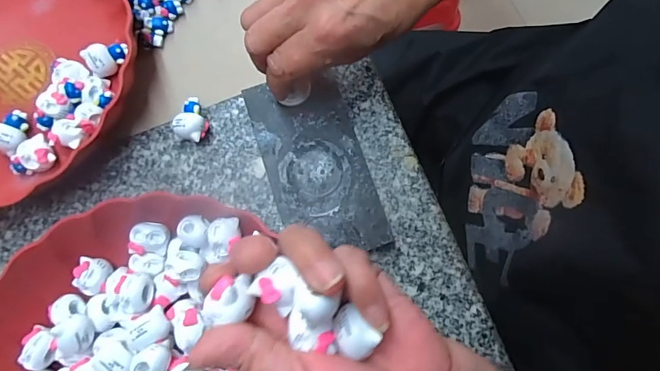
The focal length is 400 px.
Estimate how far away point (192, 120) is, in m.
0.309
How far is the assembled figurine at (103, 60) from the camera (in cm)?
33.0
